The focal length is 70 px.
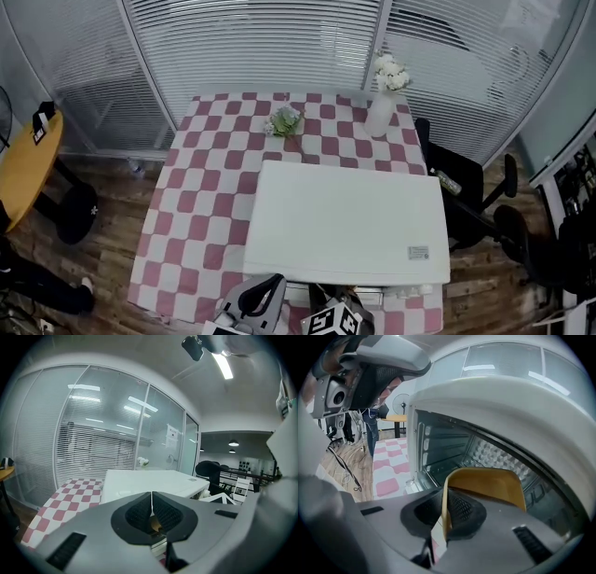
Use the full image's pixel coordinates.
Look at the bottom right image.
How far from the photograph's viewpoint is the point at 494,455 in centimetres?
23.5

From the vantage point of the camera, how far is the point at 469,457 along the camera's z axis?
12.72 inches

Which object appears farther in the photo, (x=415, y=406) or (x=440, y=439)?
(x=440, y=439)

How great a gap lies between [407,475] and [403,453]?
0.162m

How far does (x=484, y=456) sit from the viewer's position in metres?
0.267

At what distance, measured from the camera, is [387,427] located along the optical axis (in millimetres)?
2170

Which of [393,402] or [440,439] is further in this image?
[393,402]

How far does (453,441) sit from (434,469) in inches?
4.40

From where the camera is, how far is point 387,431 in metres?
2.104

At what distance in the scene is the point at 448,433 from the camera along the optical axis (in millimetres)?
195

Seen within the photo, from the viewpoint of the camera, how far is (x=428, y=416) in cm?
13.2

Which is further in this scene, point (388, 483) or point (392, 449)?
point (392, 449)

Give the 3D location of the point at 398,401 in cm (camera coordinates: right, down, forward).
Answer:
(-171.5, -183.6, 184.2)

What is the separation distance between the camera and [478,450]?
0.283 meters

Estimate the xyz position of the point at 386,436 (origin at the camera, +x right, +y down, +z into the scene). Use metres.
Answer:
(-1.965, -0.536, 1.825)

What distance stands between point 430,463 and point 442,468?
64 mm

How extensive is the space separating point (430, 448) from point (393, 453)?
29.4 centimetres
